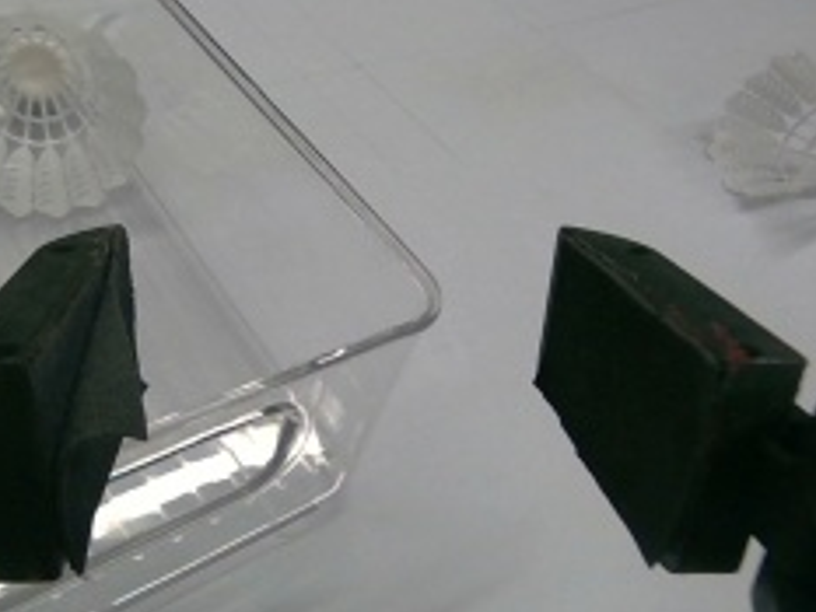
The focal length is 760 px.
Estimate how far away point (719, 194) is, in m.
0.333
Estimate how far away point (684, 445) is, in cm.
8.1
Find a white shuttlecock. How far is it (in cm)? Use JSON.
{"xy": [800, 131], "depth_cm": 34.0}
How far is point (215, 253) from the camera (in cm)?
25.1
